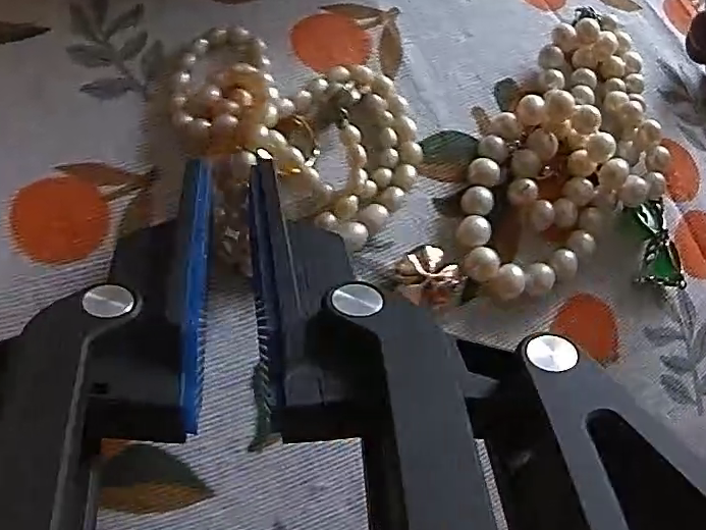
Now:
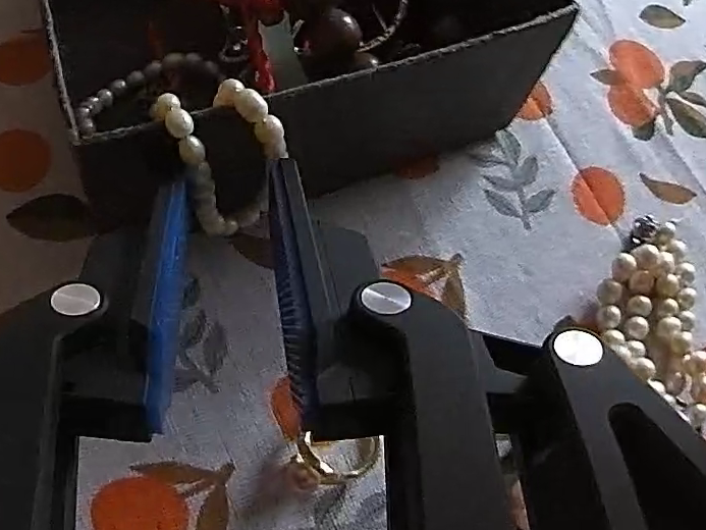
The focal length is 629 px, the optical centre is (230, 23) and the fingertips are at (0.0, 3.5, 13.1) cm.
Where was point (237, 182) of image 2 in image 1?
out of view
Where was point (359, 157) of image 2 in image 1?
out of view
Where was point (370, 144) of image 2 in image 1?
out of view
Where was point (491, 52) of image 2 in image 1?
out of view
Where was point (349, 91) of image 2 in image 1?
out of view
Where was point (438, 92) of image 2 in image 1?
out of view
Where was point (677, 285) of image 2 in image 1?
[624, 68]
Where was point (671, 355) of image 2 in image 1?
[622, 126]
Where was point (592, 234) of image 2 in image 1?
[533, 16]
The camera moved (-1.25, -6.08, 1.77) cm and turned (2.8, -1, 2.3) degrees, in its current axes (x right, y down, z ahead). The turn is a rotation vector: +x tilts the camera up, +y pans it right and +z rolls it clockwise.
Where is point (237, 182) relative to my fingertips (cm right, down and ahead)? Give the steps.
Match in image 1: out of view, so can't triangulate
Depth by eye: about 13.7 cm
Right of the camera = (x - centre x) * depth / focal length = (237 - 230) * 13.7 / 629 = 0.2 cm
Down from the camera = (y - centre y) * depth / focal length = (182 - 23) * 13.7 / 629 = 3.5 cm
From the fingertips = (right, down, depth) - fingertips = (0.2, 3.5, 13.7) - (0.0, 3.5, 13.1) = (0.2, 0.0, 0.6) cm
Between the fingers? maybe
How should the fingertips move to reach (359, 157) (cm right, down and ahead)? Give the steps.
Match in image 1: out of view, so can't triangulate
Depth by eye: about 15.4 cm
Right of the camera: about 3.3 cm
Down from the camera: about 3.4 cm
From the fingertips = (right, down, depth) - fingertips = (3.3, 3.4, 15.4) - (0.0, 3.5, 13.1) = (3.3, -0.1, 2.3) cm
Between the fingers? no
